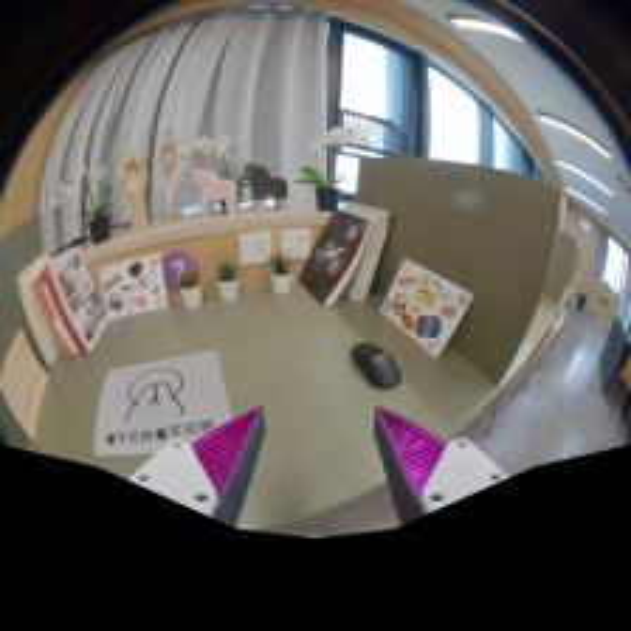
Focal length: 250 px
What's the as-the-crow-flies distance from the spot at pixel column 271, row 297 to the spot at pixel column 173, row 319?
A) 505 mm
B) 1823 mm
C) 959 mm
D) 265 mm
D)
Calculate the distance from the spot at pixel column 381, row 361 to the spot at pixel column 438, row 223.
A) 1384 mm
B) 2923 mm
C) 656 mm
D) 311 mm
D)
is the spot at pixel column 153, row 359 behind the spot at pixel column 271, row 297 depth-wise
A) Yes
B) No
B)
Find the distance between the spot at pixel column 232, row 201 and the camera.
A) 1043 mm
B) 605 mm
B)
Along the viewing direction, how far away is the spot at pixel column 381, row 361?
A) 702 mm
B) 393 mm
B)
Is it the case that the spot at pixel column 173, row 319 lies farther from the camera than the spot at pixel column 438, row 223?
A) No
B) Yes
B)
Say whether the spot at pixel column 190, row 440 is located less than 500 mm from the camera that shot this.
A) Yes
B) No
A)
